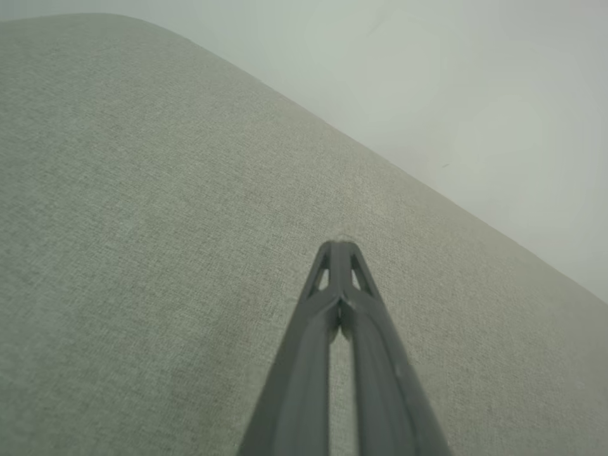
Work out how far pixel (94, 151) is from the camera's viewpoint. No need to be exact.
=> Roughly 20 cm.
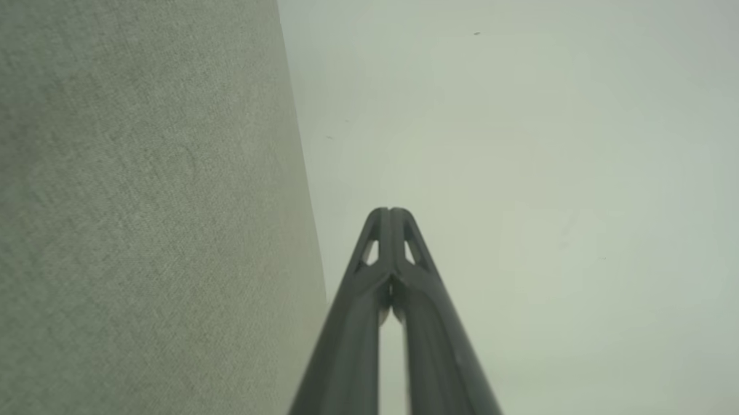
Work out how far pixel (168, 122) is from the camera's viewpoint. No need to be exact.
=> Roughly 19 cm.
